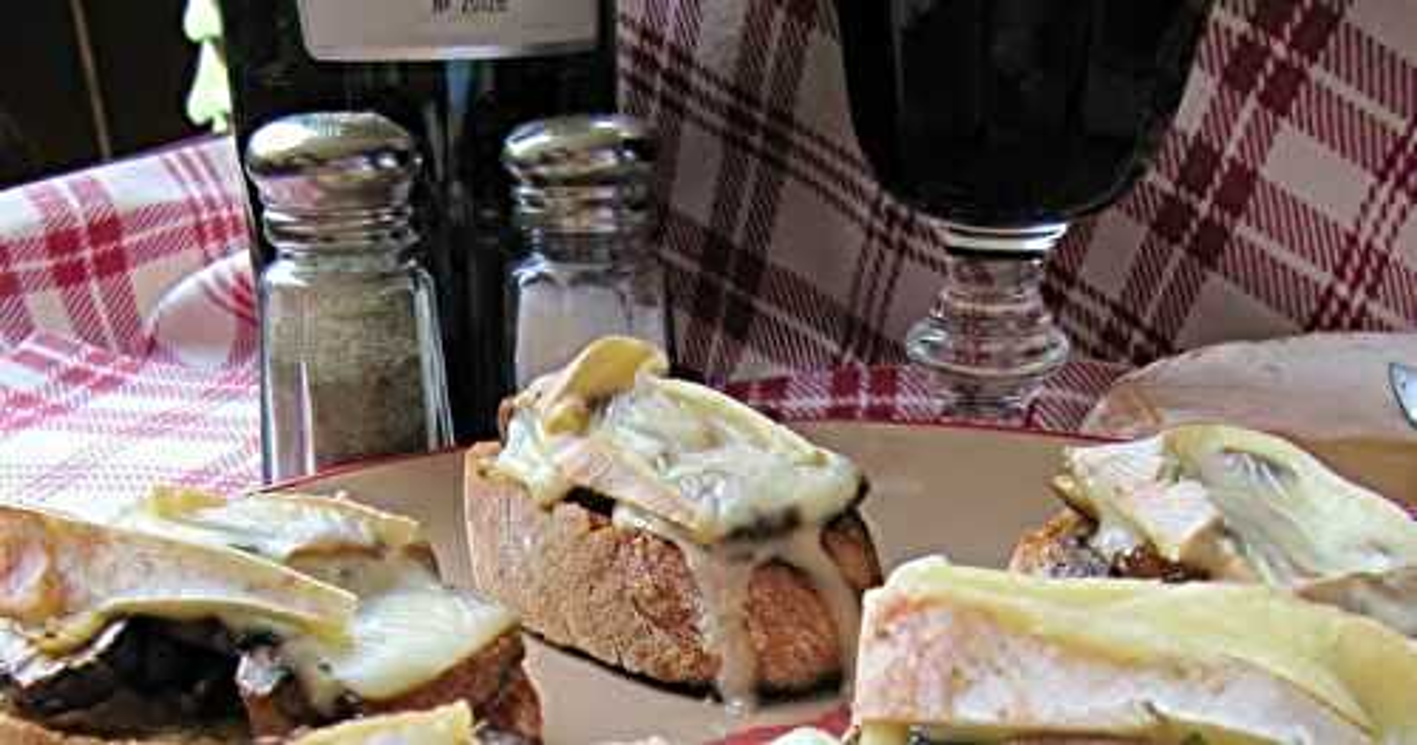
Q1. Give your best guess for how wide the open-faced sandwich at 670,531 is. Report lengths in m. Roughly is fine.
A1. 0.06

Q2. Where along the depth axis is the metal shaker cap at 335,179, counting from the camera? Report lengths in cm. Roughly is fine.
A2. 65

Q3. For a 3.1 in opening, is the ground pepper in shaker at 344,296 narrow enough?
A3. yes

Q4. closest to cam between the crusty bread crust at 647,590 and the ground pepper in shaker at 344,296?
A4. crusty bread crust

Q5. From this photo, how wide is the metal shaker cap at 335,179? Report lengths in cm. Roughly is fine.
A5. 4

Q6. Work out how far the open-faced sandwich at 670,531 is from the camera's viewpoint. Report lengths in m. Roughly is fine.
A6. 0.58

